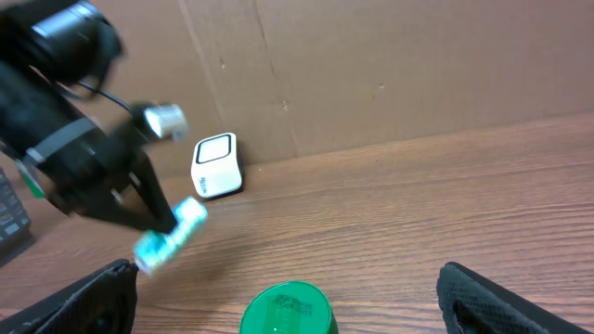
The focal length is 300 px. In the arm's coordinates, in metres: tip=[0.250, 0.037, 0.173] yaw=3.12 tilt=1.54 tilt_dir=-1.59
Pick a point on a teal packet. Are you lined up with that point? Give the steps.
Teal packet: at (158, 247)
Going straight down, the gripper lands: below the image
Offset right in the image ≈ -0.153 m
Offset up in the image ≈ 0.148 m
Image right, in the arm's axes = (cos(yaw), sin(yaw)) = (cos(3.12), sin(3.12)) = (-1.000, 0.022)
Image up, in the arm's axes = (-sin(yaw), cos(yaw)) = (-0.022, -1.000)
Move = offset right × image right + offset up × image up = -0.153 × (-1.000, 0.022) + 0.148 × (-0.022, -1.000) = (0.150, -0.151) m
New position = tip + move = (0.250, 0.037) + (0.150, -0.151) = (0.400, -0.114) m
Distance to move = √(0.150² + (-0.151)²) = 0.213 m
Lined up (within 0.02 m)? 0.213 ≥ 0.02, so no
